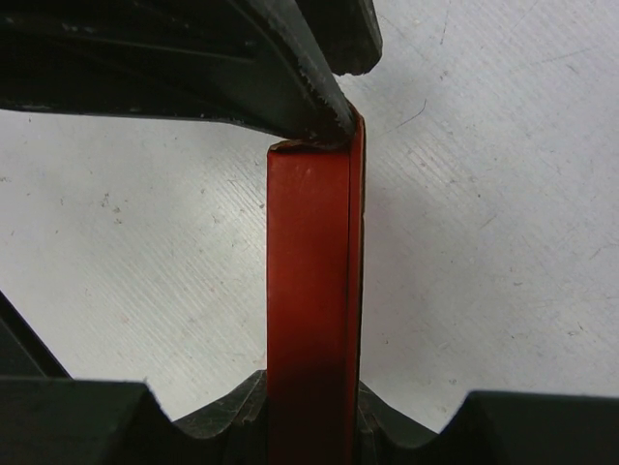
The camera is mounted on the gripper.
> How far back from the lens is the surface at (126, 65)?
0.071 m
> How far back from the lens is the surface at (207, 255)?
0.228 m
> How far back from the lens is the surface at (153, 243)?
0.236 m
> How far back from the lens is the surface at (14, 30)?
0.062 m
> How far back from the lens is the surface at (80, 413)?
0.033 m
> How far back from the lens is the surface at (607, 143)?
0.177 m
